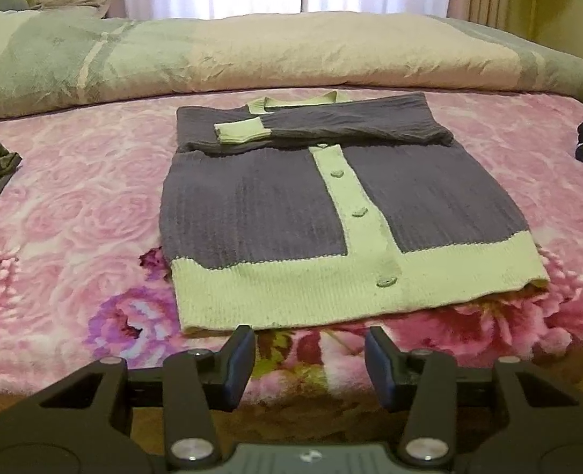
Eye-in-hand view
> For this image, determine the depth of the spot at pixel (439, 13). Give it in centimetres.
About 168.1 centimetres
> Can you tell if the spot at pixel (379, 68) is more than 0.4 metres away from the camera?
Yes
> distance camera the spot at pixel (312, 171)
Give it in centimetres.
About 52.1 centimetres
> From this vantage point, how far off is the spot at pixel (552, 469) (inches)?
About 1.8 inches
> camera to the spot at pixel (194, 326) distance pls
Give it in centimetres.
About 32.6 centimetres
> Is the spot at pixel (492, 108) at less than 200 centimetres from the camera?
Yes
